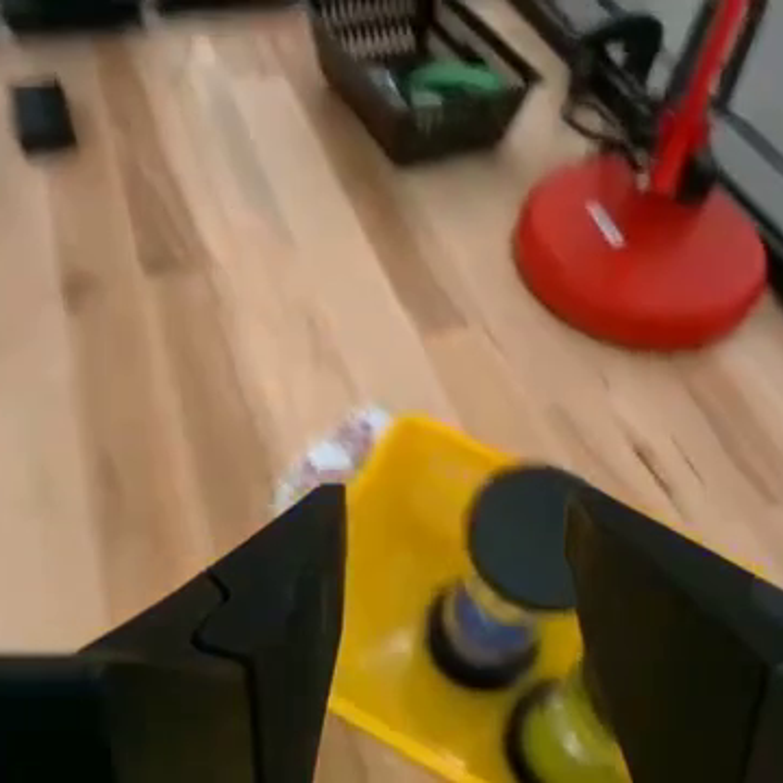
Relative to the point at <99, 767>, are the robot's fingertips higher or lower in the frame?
higher
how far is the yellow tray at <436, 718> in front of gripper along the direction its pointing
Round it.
11cm
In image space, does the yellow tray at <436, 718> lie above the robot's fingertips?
no
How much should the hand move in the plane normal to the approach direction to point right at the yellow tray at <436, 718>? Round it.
right: 1cm, down: 15cm
